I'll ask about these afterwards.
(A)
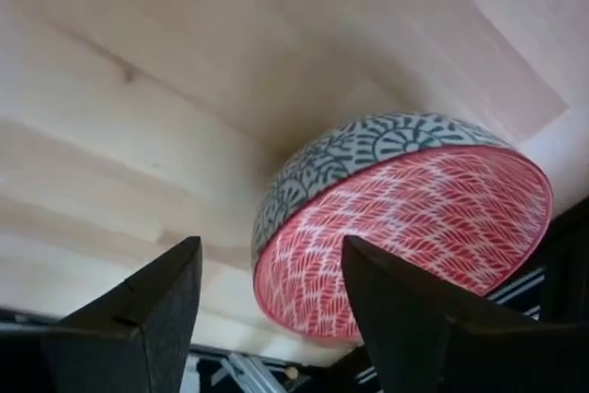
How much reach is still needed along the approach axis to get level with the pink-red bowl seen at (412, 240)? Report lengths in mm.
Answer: 75 millimeters
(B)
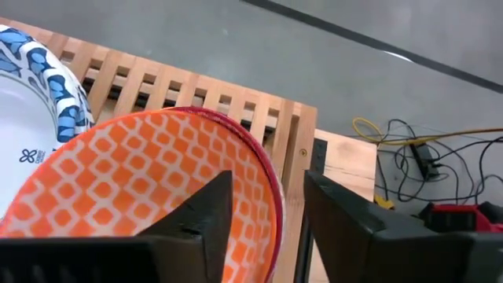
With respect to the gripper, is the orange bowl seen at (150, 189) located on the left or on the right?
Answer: left
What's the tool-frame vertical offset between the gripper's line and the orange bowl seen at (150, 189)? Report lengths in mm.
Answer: down 23 millimeters
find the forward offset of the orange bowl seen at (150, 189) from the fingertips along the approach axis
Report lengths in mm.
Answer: 34 millimeters
